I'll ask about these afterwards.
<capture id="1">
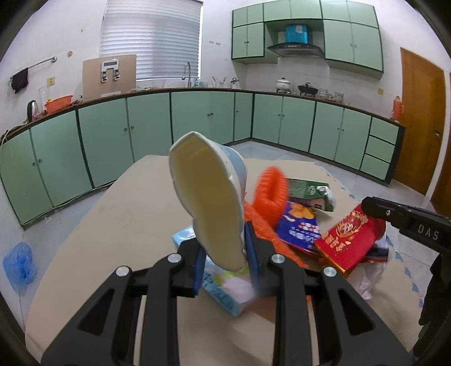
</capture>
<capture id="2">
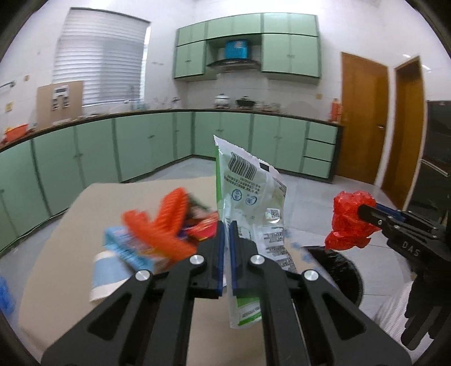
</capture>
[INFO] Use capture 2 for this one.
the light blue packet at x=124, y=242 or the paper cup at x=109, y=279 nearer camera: paper cup
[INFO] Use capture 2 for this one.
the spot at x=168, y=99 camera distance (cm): 256.1
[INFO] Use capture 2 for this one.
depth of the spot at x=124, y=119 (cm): 145.5
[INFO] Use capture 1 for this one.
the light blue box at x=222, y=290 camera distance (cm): 13.6
